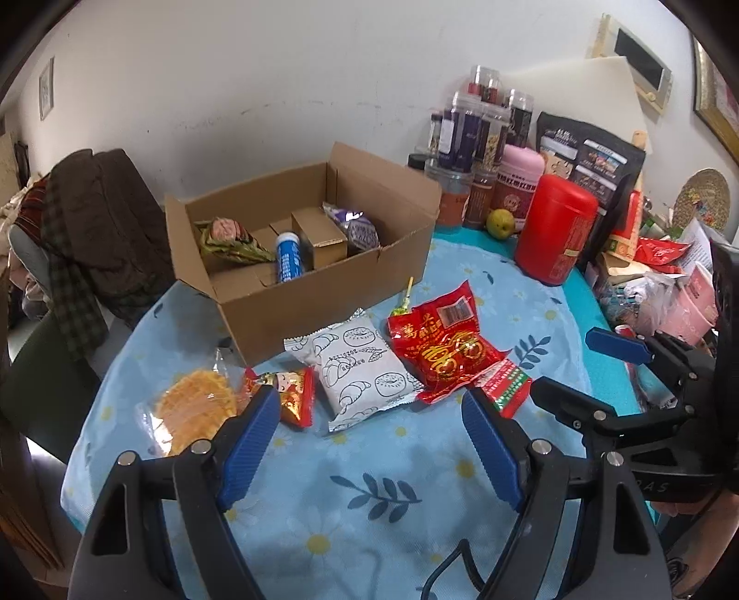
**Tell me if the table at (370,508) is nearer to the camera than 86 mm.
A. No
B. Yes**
A

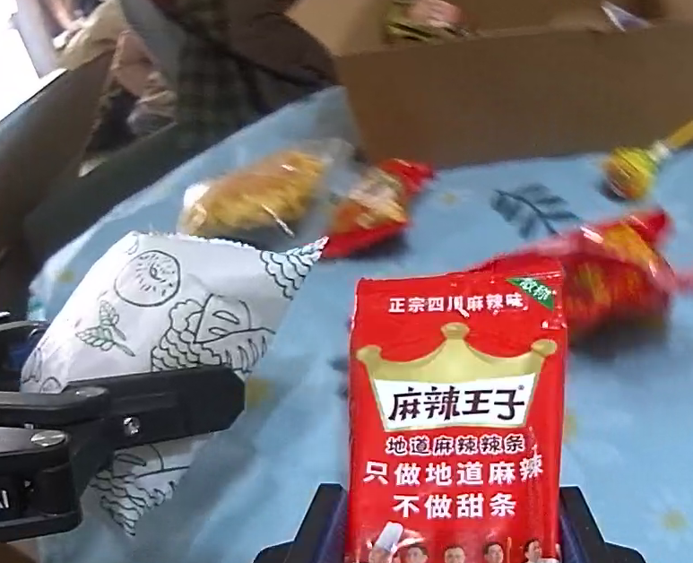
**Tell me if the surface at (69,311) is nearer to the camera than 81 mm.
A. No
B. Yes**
A

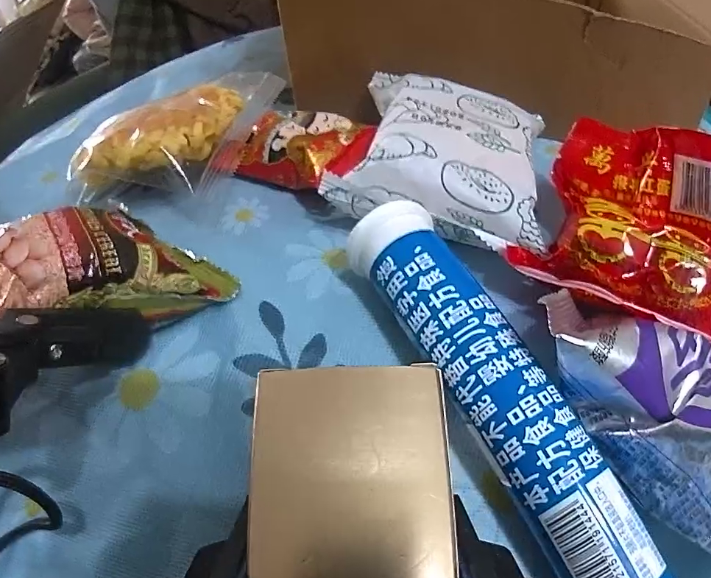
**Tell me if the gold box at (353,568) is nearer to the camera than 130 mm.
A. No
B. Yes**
B

